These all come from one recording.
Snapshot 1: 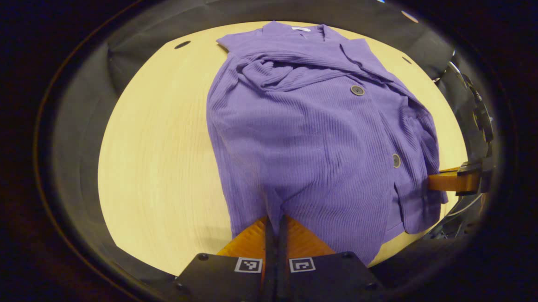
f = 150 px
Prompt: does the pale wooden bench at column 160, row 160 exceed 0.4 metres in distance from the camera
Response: No.

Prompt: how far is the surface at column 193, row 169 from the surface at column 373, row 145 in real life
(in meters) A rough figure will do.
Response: About 0.24 metres.

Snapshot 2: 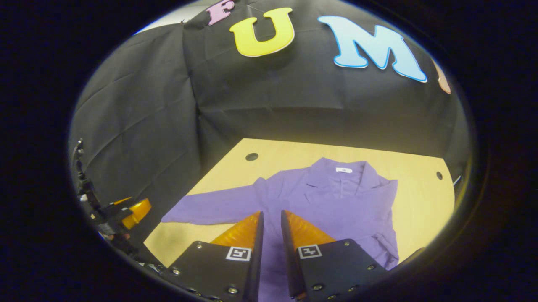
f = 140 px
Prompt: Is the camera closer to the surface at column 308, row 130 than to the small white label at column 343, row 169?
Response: No.

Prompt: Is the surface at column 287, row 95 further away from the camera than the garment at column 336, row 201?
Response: Yes.

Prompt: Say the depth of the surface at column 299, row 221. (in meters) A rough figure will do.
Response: About 0.12 metres.

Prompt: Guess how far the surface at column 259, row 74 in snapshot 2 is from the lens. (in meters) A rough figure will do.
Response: About 0.45 metres.

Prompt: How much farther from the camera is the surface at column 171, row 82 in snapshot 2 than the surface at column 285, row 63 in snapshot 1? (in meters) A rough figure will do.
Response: 0.32 metres.

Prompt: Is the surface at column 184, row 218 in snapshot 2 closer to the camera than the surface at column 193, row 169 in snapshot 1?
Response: No.

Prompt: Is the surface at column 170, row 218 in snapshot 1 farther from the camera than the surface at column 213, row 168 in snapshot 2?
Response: No.

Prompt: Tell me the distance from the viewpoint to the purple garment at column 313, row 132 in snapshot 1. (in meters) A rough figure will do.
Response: About 0.17 metres.

